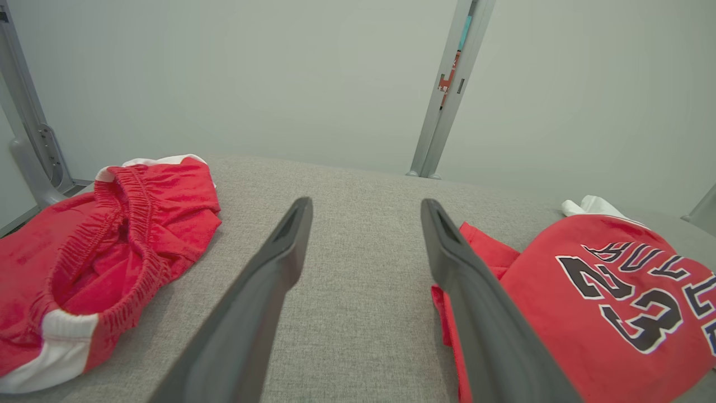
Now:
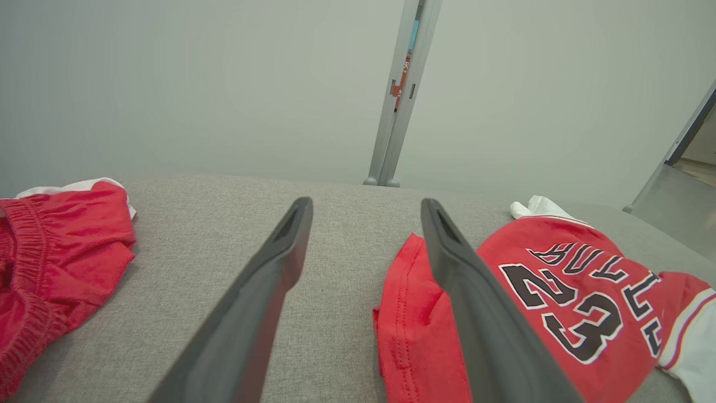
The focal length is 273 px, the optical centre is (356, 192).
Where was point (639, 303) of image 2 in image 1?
[700, 302]
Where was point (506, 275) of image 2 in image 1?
[563, 266]
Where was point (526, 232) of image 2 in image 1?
[581, 229]
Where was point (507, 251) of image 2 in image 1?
[562, 244]
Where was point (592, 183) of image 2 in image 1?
[647, 189]
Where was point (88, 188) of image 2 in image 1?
[178, 162]
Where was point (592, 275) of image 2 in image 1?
[650, 273]
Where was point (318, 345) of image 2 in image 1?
[383, 311]
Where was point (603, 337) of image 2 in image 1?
[662, 330]
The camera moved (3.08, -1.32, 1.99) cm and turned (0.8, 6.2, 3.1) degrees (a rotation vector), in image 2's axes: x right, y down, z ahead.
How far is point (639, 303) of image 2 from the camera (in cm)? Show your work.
Match in image 1: (700, 302)
Lens distortion: too large to triangulate
Depth ≈ 22.1 cm
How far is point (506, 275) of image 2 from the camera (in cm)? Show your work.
Match in image 1: (563, 266)
Lens distortion: small
With the camera's turn undone = (563, 266) rotated by (-0.8, -6.2, -3.1) degrees = (524, 255)
Parallax in y = 255 - 275 = -20 px
Pixels from centre = 255 - 192 = 63 px
Depth = (focal length × move down - pixels from centre × move ahead) / parallax = (273 × (-1.32) - 63 × 1.99) / (-20) = (-360.36 - 125.37) / (-20) = -485.73 / (-20) = 24.3 cm
